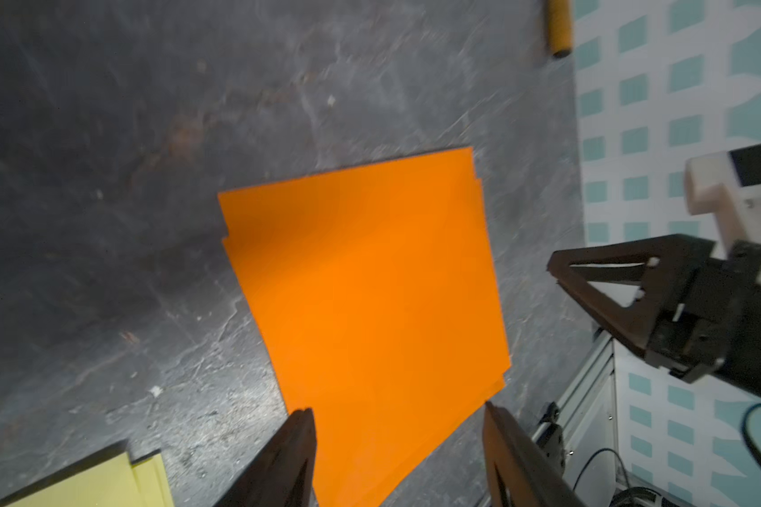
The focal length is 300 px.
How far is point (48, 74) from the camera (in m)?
0.106
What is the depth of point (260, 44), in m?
0.148
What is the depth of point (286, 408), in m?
0.166
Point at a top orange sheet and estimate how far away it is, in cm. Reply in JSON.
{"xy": [359, 250], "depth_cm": 18.9}
